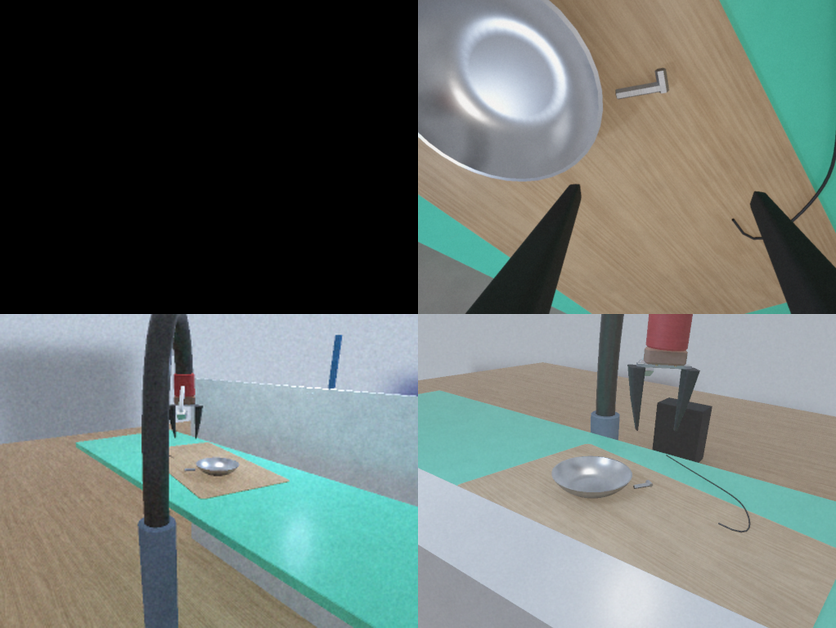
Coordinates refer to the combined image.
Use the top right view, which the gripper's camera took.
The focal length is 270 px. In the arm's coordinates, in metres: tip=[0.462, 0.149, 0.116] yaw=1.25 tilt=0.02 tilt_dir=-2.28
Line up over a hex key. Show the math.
Hex key: pixel (646, 88)
Going straight down, the gripper lands at: (660, 92)
Offset right in the image ~ -0.012 m
Offset up in the image ~ 0.003 m
Image right, in the arm's axes = (cos(yaw), sin(yaw)) = (cos(1.25), sin(1.25)) = (0.315, 0.949)
Image up, in the arm's axes = (-sin(yaw), cos(yaw)) = (-0.949, 0.315)
Move = offset right * image right + offset up * image up = -0.012 * (0.315, 0.949) + 0.003 * (-0.949, 0.315) = (-0.007, -0.010) m
Goal = tip + move = (0.462, 0.149) + (-0.007, -0.010) = (0.455, 0.139) m
Distance to move = sqrt((-0.007)**2 + (-0.010)**2) = 0.012 m
Already lined up (within 0.02 m)? 0.012 < 0.02, so yes
